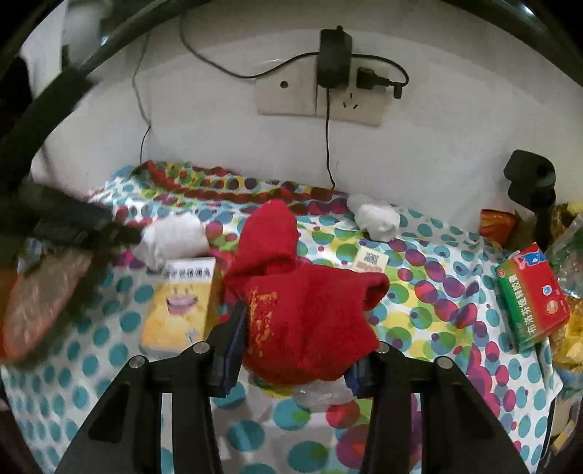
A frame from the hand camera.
From the lens, point (370, 180) is about 29.4 cm away.
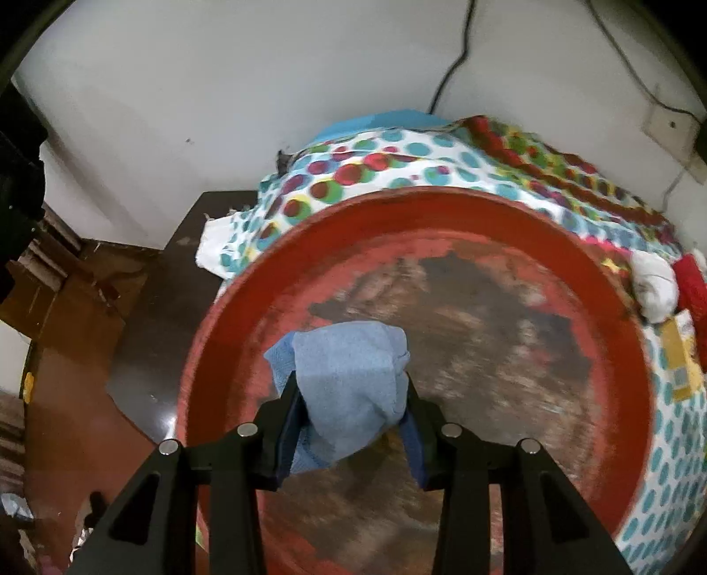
From the lens, point (282, 269) is about 18.7 cm away.
